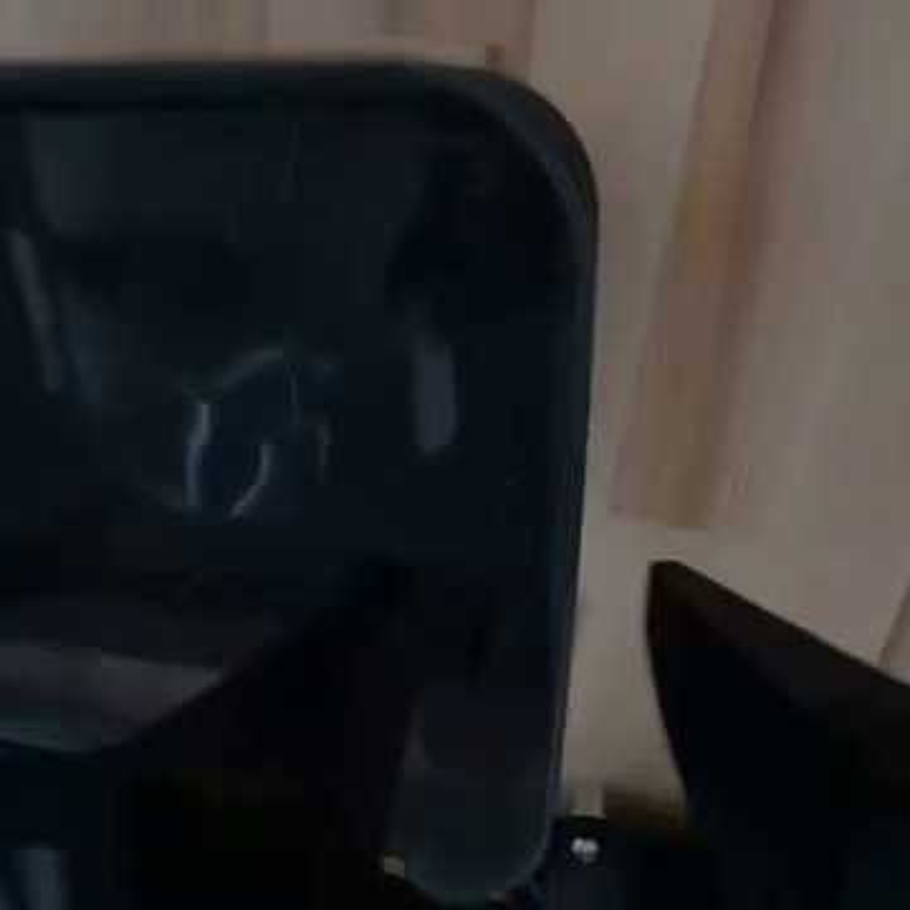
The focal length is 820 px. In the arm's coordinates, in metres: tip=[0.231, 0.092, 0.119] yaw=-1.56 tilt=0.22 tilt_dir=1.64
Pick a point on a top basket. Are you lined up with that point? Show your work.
Top basket: pixel (112, 380)
Spot straight below the gripper: (611, 375)
Offset right in the image ≈ -0.128 m
Offset up in the image ≈ 0.002 m
Image right, in the arm's axes = (cos(yaw), sin(yaw)) = (cos(-1.56), sin(-1.56)) = (0.011, -1.000)
Image up, in the arm's axes = (-sin(yaw), cos(yaw)) = (1.000, 0.011)
Move = offset right × image right + offset up × image up = -0.128 × (0.011, -1.000) + 0.002 × (1.000, 0.011) = (0.001, 0.128) m
New position = tip + move = (0.231, 0.092) + (0.001, 0.128) = (0.232, 0.220) m
Distance to move = √(0.001² + 0.128²) = 0.128 m
Lined up (within 0.02 m)? 0.128 ≥ 0.02, so no
